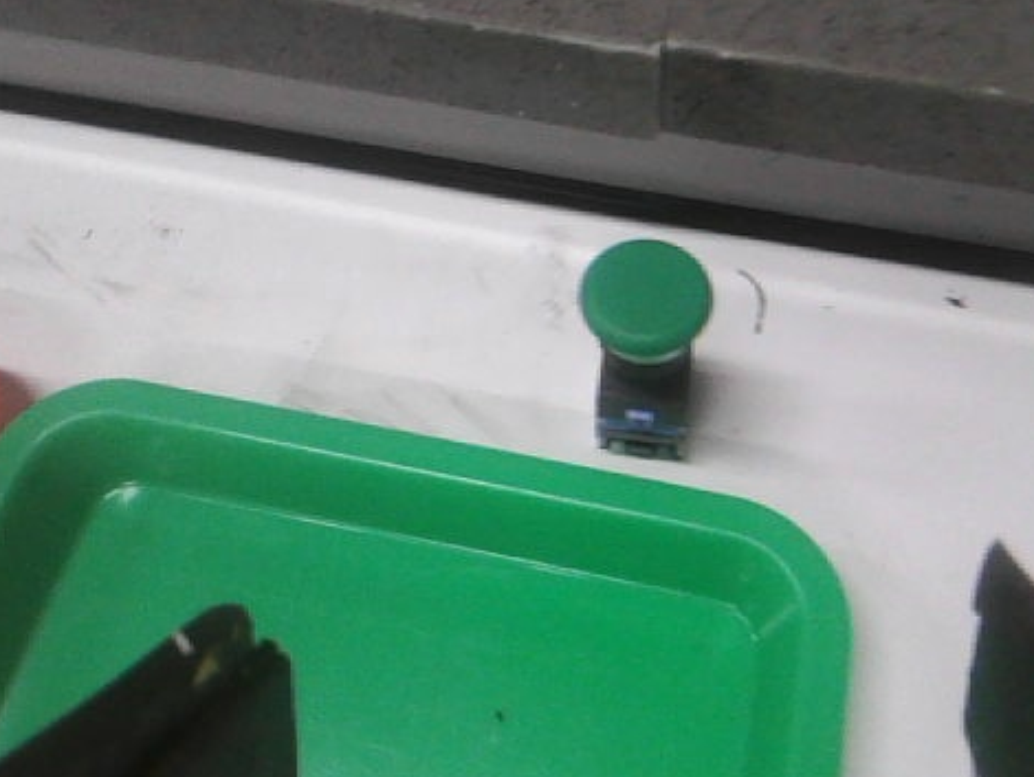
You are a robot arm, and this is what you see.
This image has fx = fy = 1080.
Please work out how wide the green button at (x=643, y=296) is.
1: 15 cm
2: 4 cm
3: 29 cm
4: 7 cm
=> 2
What's the distance to the green button at (x=643, y=296) from the camera position?
1: 30 cm
2: 116 cm
3: 59 cm
4: 15 cm
=> 1
